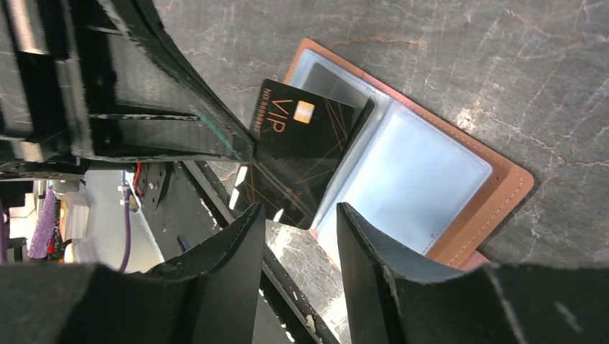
(1) Give me the range from the camera to the VIP card at pixel (302, 157). Round it.
Solution: 18 cm
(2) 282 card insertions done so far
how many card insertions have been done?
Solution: 282 card insertions have been done so far.
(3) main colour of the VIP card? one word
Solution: Black
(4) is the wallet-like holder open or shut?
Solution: Lying open
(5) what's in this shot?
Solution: A gripper over a grey veined stone surface, with a black VIP card at an open brown wallet-like holder that has pale inner panels.
